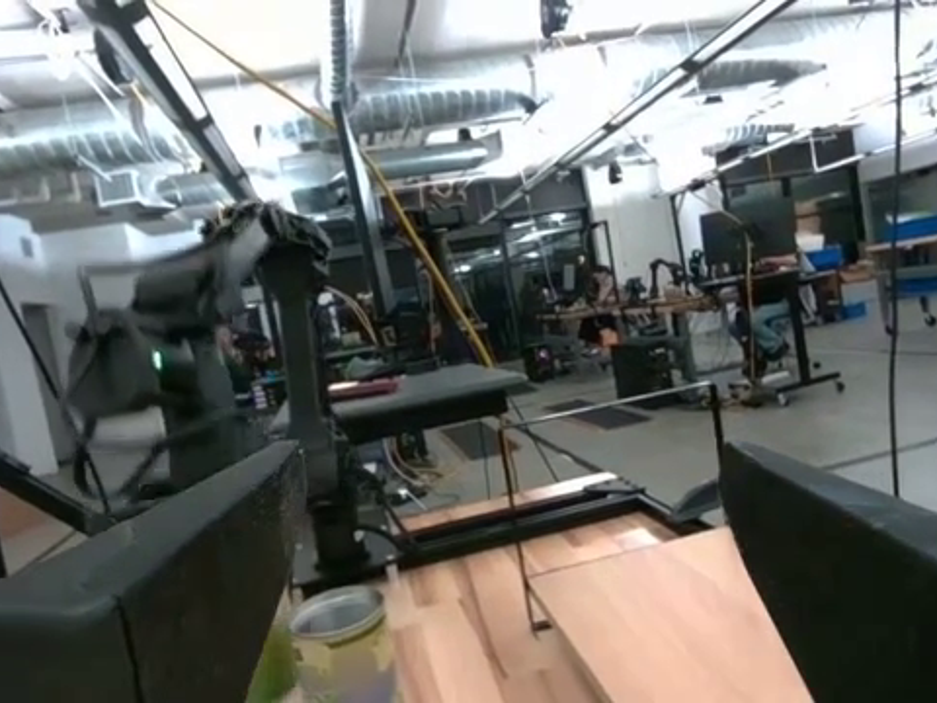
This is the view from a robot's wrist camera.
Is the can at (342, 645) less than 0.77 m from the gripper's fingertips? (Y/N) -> Y
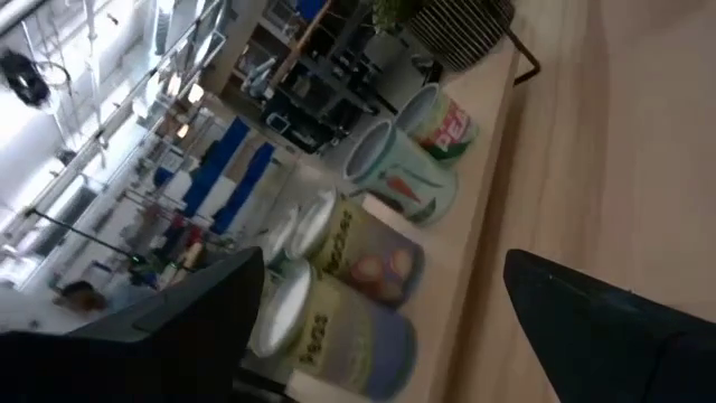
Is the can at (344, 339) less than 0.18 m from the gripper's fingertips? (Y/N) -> Y
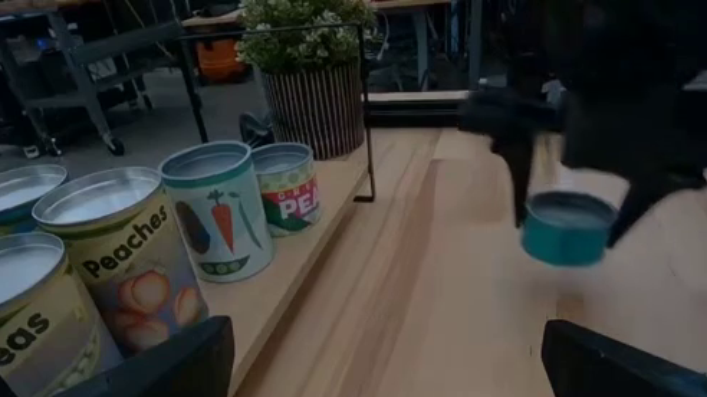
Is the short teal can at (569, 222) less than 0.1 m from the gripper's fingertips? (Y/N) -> N
